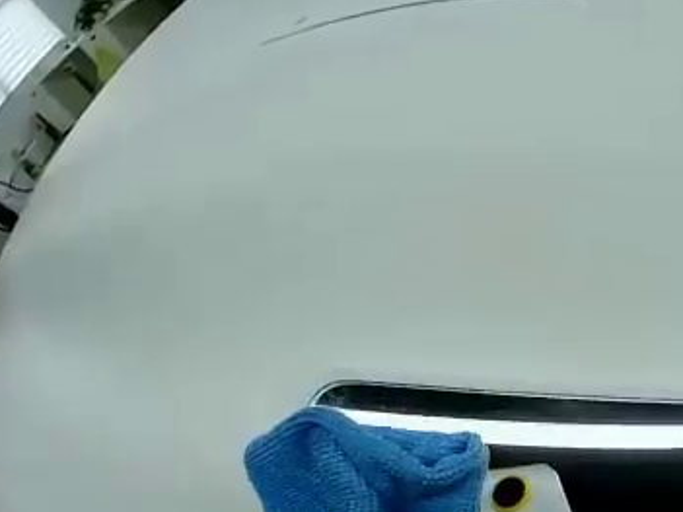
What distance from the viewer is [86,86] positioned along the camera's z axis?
3.67 m

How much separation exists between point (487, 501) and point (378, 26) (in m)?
0.34

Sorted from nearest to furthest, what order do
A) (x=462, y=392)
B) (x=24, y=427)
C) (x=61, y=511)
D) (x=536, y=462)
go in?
(x=536, y=462), (x=462, y=392), (x=61, y=511), (x=24, y=427)

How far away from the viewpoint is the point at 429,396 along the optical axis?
136mm

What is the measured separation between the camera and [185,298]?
217 millimetres

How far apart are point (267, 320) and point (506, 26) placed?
10.53 inches

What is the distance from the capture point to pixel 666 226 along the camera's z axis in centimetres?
13.6

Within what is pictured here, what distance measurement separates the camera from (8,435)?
24.1 centimetres

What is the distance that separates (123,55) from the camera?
9.651 ft

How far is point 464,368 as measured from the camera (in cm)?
13.9

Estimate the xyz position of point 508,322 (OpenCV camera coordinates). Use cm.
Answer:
(6.3, 2.3, 14.3)

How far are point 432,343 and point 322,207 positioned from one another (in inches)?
3.77

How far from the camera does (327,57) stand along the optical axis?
0.31m

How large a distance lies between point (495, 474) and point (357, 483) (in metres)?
0.05

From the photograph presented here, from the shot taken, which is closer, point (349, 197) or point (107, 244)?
point (349, 197)

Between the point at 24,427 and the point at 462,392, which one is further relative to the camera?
the point at 24,427

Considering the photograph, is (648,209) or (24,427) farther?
(24,427)

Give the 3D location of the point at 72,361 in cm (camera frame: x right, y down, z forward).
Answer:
(-19.2, 6.4, 23.8)

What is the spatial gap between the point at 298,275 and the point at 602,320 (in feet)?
0.44

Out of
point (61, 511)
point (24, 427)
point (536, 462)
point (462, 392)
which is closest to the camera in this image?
point (536, 462)

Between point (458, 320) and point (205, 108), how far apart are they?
0.30 m

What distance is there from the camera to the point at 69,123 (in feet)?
11.82

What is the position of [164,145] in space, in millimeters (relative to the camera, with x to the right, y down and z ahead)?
(-157, -107, 337)
